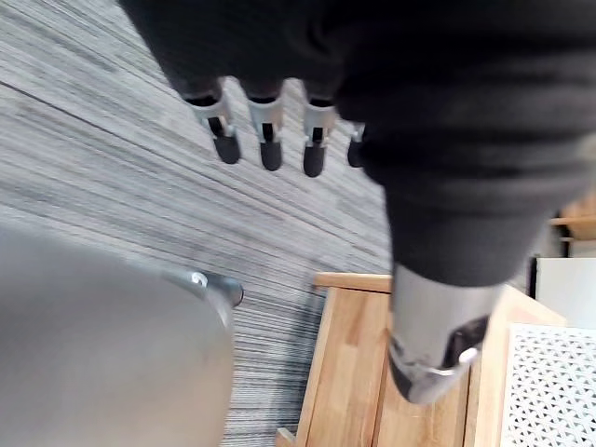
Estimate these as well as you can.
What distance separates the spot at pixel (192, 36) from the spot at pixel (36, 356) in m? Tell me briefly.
Around 0.116 metres, point to point.
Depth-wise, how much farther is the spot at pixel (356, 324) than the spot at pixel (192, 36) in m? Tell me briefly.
by 0.520 metres
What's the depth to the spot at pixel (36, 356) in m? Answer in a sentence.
It's about 0.097 metres away.
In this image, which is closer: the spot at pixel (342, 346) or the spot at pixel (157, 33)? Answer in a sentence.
It's the spot at pixel (157, 33).
